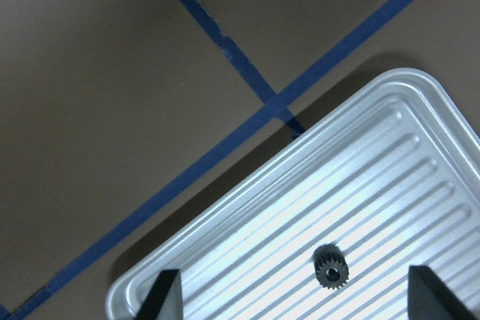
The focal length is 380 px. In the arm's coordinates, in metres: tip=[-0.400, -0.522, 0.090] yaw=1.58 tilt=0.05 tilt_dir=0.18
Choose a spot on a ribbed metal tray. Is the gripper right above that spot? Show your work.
Ribbed metal tray: at (392, 180)
Spot straight below the gripper: (282, 211)
Gap right in the picture ≈ 0.070 m
Gap up in the picture ≈ 0.019 m
Picture right, in the arm's axes = (cos(yaw), sin(yaw)) = (cos(1.58), sin(1.58)) = (-0.009, 1.000)
Picture up, in the arm's axes = (-sin(yaw), cos(yaw)) = (-1.000, -0.009)
Move = gap right × picture right + gap up × picture up = 0.070 × (-0.009, 1.000) + 0.019 × (-1.000, -0.009) = (-0.020, 0.070) m
Target = tip + move = (-0.400, -0.522) + (-0.020, 0.070) = (-0.420, -0.452) m
Length of the move = √((-0.020)² + 0.070²) = 0.073 m
Lined up (within 0.02 m)? 0.073 ≥ 0.02, so no
